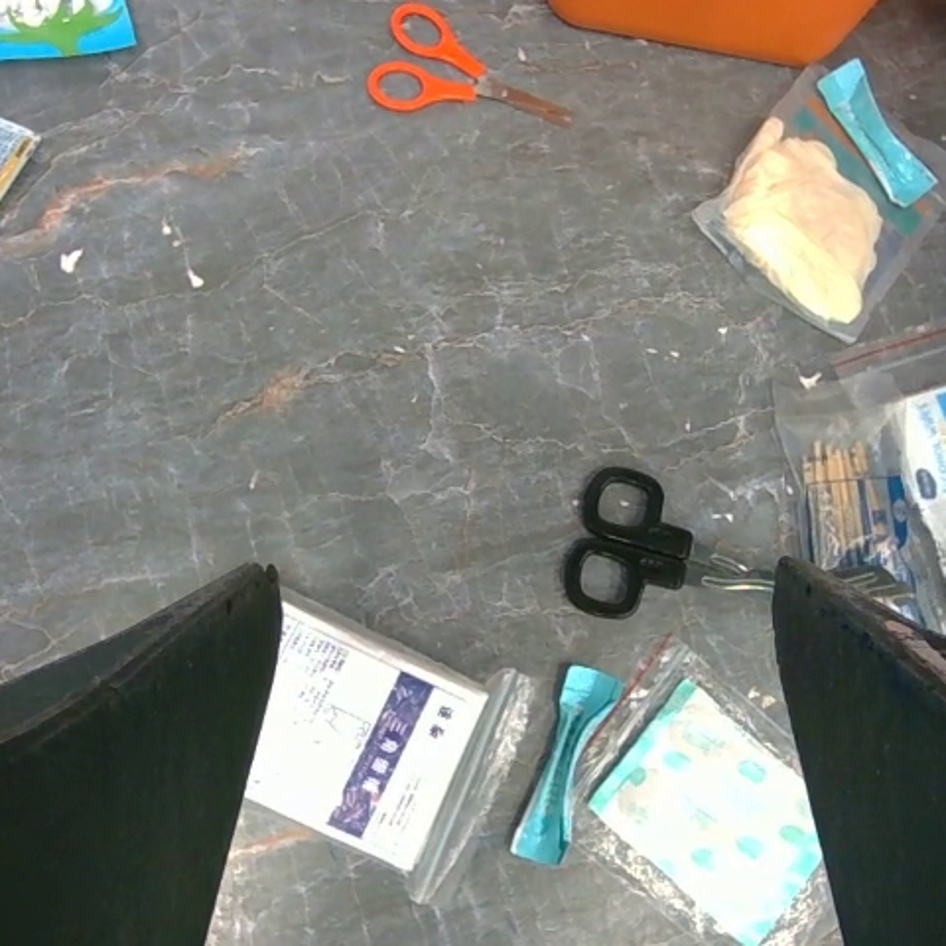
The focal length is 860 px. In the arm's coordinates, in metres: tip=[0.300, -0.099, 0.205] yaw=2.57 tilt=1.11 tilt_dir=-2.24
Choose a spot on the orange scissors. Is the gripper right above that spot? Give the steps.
Orange scissors: at (444, 48)
Spot straight below the gripper: (434, 627)
Error right in the image ≈ -0.003 m
Error up in the image ≈ 0.254 m
Image right, in the arm's axes = (cos(yaw), sin(yaw)) = (cos(2.57), sin(2.57)) = (-0.841, 0.541)
Image up, in the arm's axes = (-sin(yaw), cos(yaw)) = (-0.541, -0.841)
Move = error right * image right + error up * image up = -0.003 * (-0.841, 0.541) + 0.254 * (-0.541, -0.841) = (-0.135, -0.215) m
New position = tip + move = (0.300, -0.099) + (-0.135, -0.215) = (0.165, -0.314) m
Length of the move = sqrt((-0.135)^2 + (-0.215)^2) = 0.254 m
Lined up (within 0.02 m)? 0.254 >= 0.02, so no
